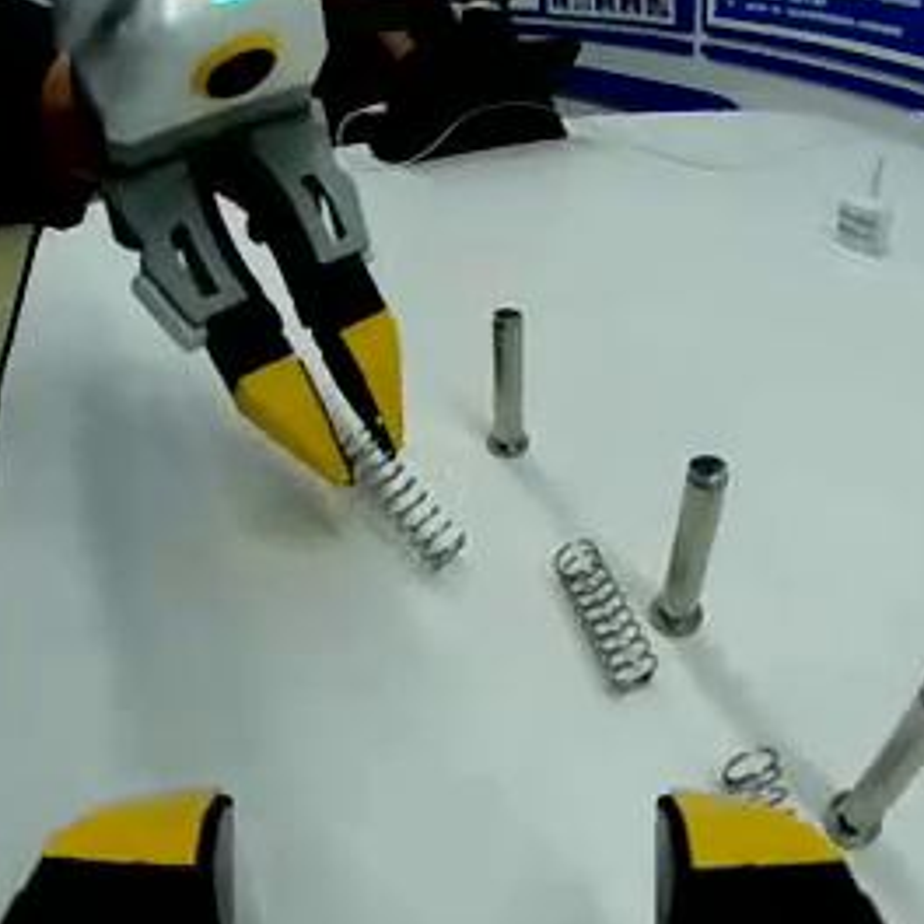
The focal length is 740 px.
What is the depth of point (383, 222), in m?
0.540
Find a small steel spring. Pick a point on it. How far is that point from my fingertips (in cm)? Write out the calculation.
Where the fingertips would meet: pixel (469, 790), depth ≈ 12.5 cm
Small steel spring: pixel (400, 491), depth ≈ 24.3 cm
Ahead = object depth − fingertip depth = 24.3 − 12.5 = 11.8 cm
Right of the fingertips ≈ -1.9 cm
Down from the fingertips ≈ -4.9 cm
Distance = √(ahead² + right² + down²) = √(11.8² + (-1.9)² + (-4.9)²) = 12.9 cm
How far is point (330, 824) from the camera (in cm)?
16.6
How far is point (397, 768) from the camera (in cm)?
18.0
